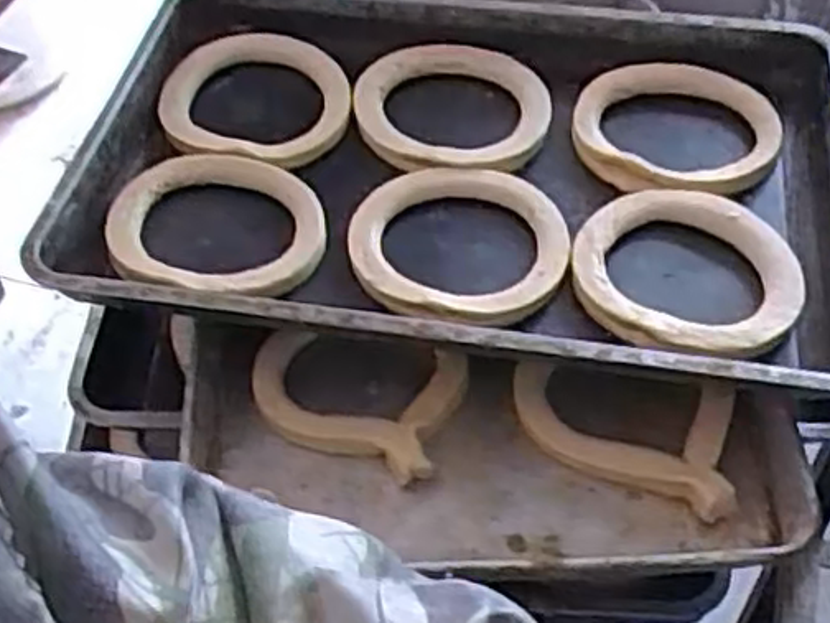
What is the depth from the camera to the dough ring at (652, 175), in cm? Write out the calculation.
Edges: (571, 124), (783, 132)
Real span parallel to the image plane: about 18.6 cm
Span in the image = sqrt((783 - 571)^2 + (132 - 124)^2) = 212 px
Focal length: about 1070 px
Depth = focal length * real span / span in the image = 1070 * 18.6 / 212 = 93.9 cm
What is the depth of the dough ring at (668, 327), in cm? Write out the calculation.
Edges: (572, 273), (803, 273)
Real span parallel to the image plane: about 17.6 cm
Span in the image = 803 - 572 = 231 px
Depth = focal length * real span / span in the image = 1070 * 17.6 / 231 = 81.5 cm
